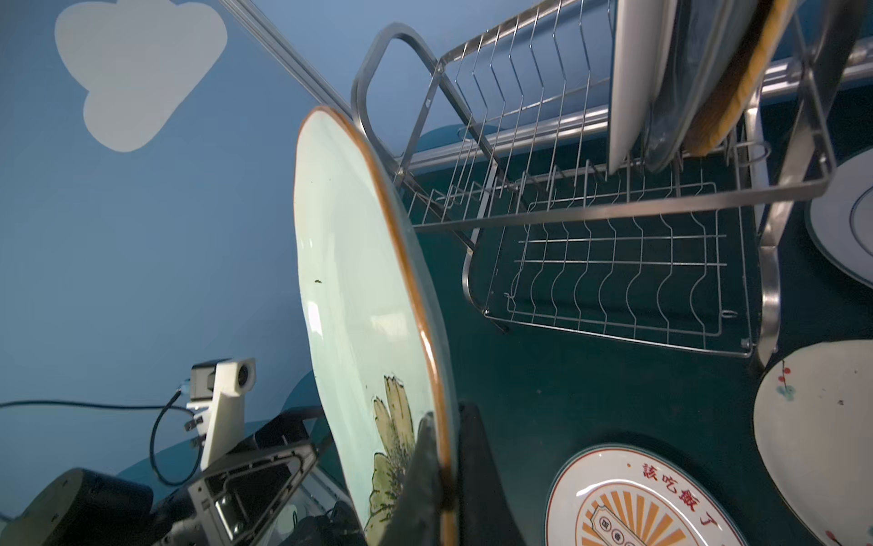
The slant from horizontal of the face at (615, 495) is 3°.
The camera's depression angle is 45°.
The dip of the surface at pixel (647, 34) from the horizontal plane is 82°.
